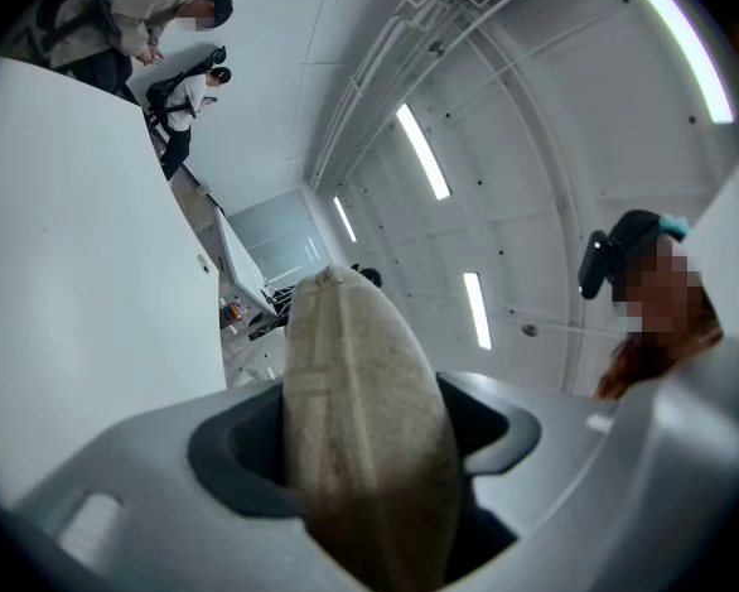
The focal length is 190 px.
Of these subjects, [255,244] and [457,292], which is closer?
[457,292]

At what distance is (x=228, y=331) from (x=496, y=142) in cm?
390.5

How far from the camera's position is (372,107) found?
2362 mm

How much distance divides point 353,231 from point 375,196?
1018 millimetres

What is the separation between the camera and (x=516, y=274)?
7.648ft

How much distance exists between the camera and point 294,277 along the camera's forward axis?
4782mm

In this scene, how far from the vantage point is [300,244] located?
15.749 ft

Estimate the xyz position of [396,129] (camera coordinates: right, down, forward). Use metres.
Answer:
(0.507, -2.969, 2.668)

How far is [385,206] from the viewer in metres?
4.122

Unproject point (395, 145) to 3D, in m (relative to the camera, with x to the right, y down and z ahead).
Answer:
(0.499, -2.785, 2.913)

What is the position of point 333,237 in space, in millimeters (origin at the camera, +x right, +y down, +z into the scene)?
(-1023, -1655, 5180)

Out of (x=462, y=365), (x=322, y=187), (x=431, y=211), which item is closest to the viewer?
(x=431, y=211)

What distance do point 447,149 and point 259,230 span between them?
4.563 m

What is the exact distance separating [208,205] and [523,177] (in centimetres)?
517.7

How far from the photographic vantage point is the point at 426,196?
3.027 meters

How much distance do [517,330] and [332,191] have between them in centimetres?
562.2

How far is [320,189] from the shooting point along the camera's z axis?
16.150 feet

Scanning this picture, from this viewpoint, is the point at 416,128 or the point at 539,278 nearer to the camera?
the point at 416,128

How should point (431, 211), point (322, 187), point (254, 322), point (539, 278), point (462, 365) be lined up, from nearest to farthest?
point (254, 322), point (539, 278), point (431, 211), point (462, 365), point (322, 187)

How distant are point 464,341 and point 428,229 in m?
2.593

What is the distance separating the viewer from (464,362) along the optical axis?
4088mm

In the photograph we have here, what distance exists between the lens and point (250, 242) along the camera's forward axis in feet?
13.930

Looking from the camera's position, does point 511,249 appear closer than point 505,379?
Yes
